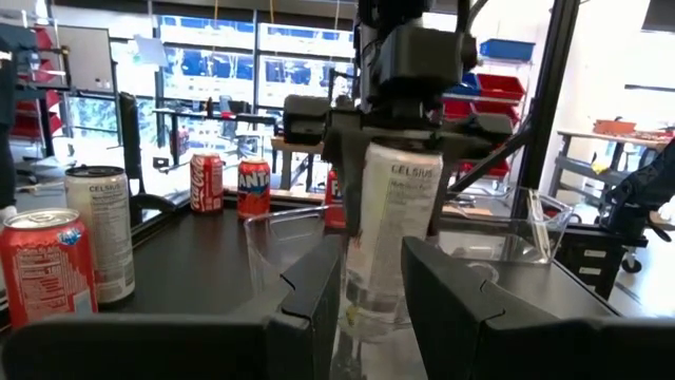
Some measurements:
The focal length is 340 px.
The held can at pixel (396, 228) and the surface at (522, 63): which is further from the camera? The surface at (522, 63)
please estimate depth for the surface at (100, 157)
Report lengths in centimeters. 434.9 cm
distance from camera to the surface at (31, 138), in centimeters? 402.7 cm
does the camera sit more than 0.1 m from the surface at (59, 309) Yes
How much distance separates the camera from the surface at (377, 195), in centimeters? 24.3 cm
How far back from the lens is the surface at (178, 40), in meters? 4.402 m
